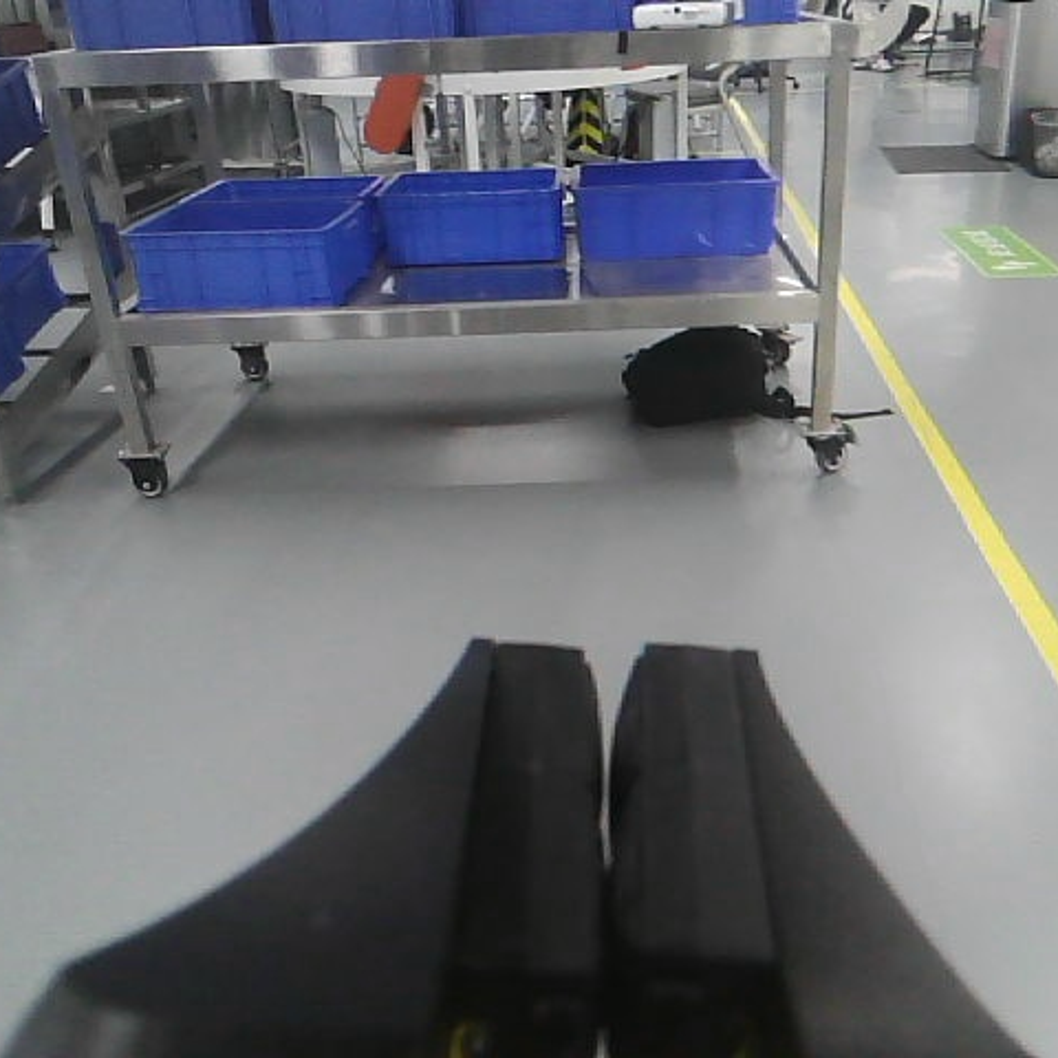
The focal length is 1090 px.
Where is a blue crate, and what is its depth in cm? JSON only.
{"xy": [708, 208], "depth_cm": 238.3}
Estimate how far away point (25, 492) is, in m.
2.31
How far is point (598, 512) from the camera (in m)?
2.15
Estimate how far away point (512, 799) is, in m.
0.10
